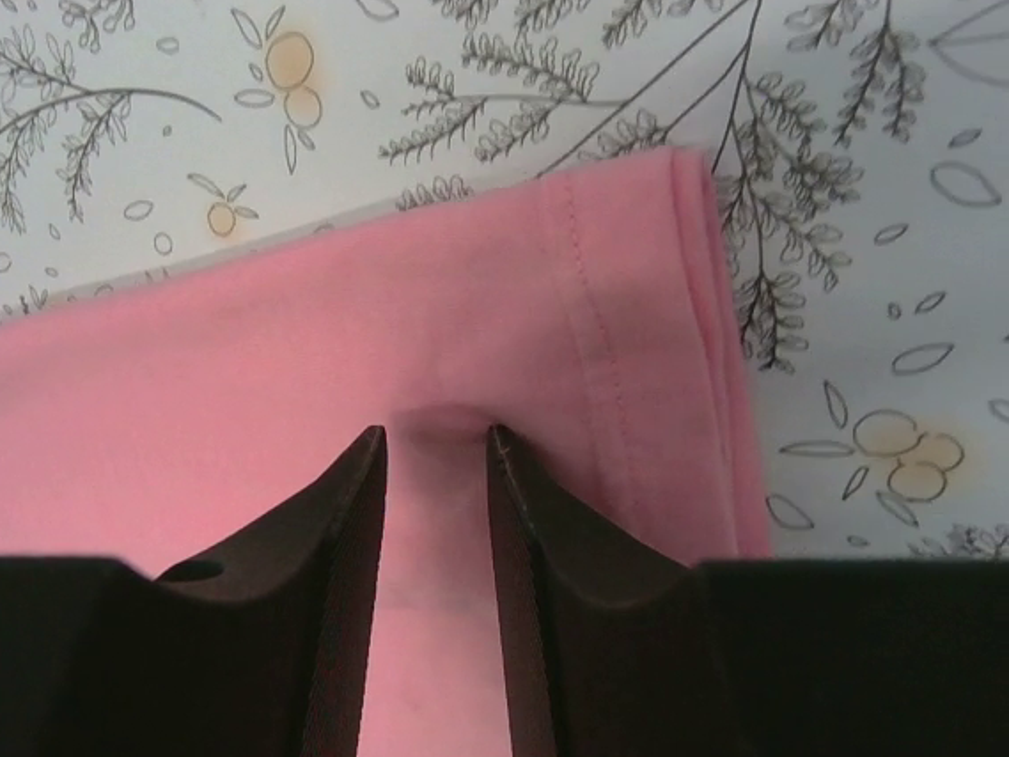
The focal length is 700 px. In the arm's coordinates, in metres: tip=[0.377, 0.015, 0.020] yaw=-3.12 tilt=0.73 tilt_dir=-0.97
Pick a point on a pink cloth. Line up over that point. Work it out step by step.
Pink cloth: at (128, 424)
Spot straight below the gripper: (451, 428)
Offset right in the picture ≈ -0.105 m
Offset up in the picture ≈ -0.018 m
Picture right, in the arm's axes = (cos(yaw), sin(yaw)) = (cos(-3.12), sin(-3.12)) = (-1.000, -0.022)
Picture up, in the arm's axes = (-sin(yaw), cos(yaw)) = (0.022, -1.000)
Move = offset right × picture right + offset up × picture up = -0.105 × (-1.000, -0.022) + (-0.018) × (0.022, -1.000) = (0.105, 0.020) m
Target = tip + move = (0.377, 0.015) + (0.105, 0.020) = (0.482, 0.035) m
Distance to move = √(0.105² + 0.020²) = 0.107 m
Already lined up (within 0.02 m)? 0.107 ≥ 0.02, so no
